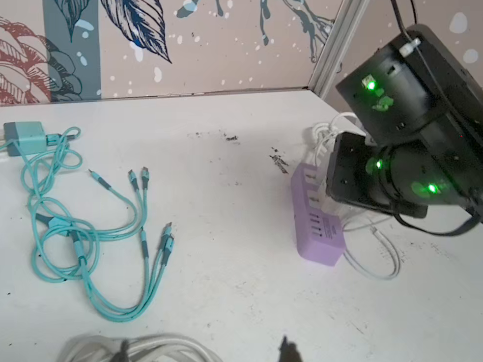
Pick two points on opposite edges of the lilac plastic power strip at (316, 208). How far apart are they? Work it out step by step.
Real span ~ 14.0 cm
Edges: (312, 165), (323, 263)
Span in pixels = sqrt((323 - 312)**2 + (263 - 165)**2) = 99 px
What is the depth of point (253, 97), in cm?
73.3
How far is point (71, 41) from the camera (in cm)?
54.9
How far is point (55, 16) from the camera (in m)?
0.52
